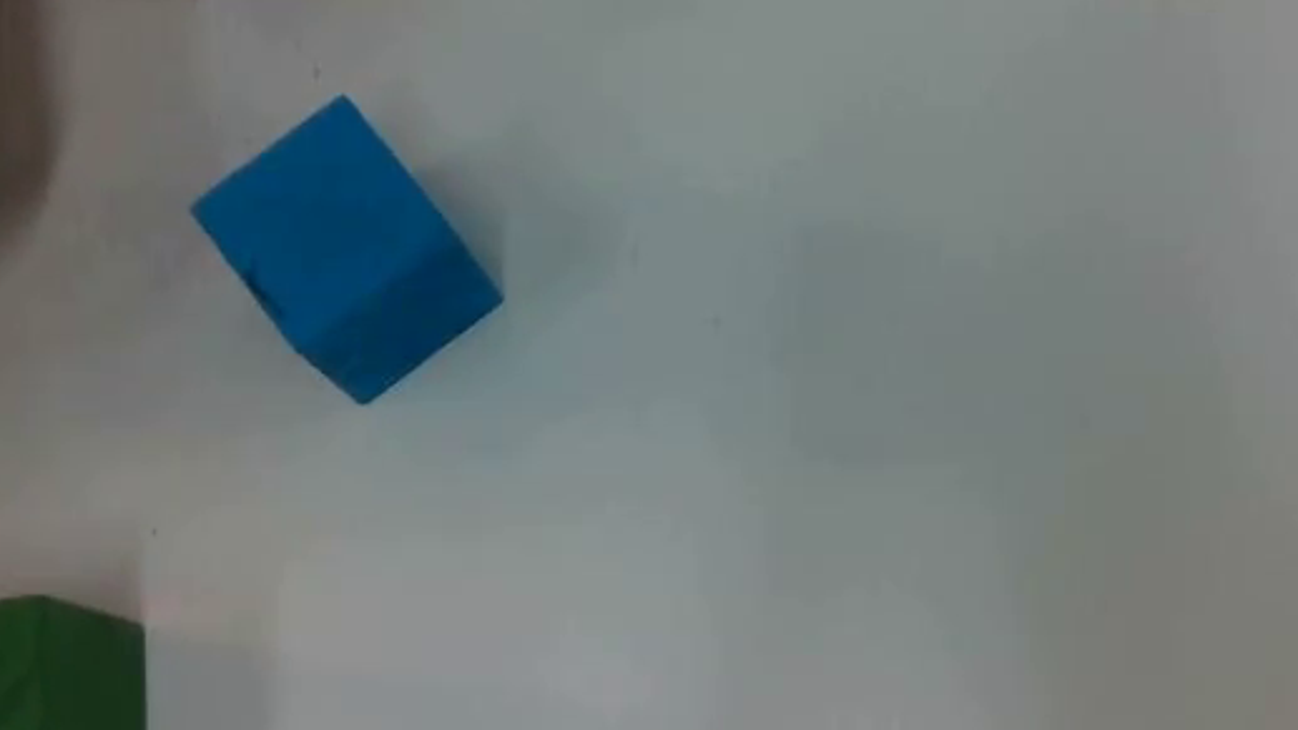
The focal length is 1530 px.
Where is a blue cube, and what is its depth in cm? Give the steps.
Position in the image: (335, 237)
Opposite edges: (268, 151), (426, 359)
Apparent size = √((426 - 268)² + (359 - 151)²) = 261 px
True size ≈ 6.7 cm
Distance = focal length · true size / apparent size = 1530 · 6.7 / 261 = 39.3 cm
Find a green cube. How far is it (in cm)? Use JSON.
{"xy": [61, 668], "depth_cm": 36.5}
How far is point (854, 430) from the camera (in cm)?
40.8
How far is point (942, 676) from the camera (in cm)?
38.9
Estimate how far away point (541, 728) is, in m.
0.394
